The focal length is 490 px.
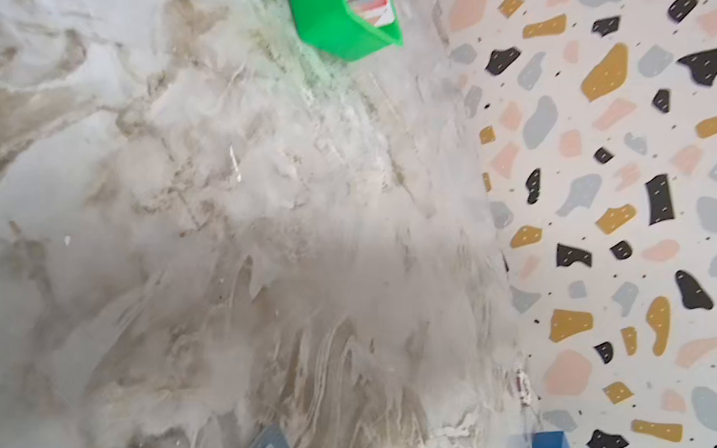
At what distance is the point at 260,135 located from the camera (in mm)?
286

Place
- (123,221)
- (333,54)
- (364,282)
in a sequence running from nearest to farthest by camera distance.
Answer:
1. (123,221)
2. (364,282)
3. (333,54)

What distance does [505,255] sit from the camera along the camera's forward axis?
0.74m

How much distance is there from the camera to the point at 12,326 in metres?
0.13

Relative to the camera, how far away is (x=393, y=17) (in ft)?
1.35

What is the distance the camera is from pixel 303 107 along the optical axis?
34.0 centimetres

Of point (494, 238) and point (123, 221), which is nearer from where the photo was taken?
point (123, 221)

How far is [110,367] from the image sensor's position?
158 millimetres

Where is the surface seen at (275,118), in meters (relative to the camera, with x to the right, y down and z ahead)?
(-0.053, -0.058, 0.305)

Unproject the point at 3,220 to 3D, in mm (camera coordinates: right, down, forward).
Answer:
(-116, -2, 143)

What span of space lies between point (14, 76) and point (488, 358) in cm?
46.6

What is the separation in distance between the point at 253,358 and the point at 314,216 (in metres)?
0.11

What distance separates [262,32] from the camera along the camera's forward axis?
32.2 cm

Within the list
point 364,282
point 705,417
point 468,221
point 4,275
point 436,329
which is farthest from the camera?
point 705,417

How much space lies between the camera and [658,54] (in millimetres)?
697

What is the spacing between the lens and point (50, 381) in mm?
137

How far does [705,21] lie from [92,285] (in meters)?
0.73

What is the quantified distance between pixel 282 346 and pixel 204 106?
122mm

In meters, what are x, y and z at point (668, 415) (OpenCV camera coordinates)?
(0.369, 0.223, 0.649)

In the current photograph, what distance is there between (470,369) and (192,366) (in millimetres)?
332

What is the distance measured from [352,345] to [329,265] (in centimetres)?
4.9

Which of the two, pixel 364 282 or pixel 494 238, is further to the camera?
pixel 494 238

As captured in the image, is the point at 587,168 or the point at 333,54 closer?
the point at 333,54
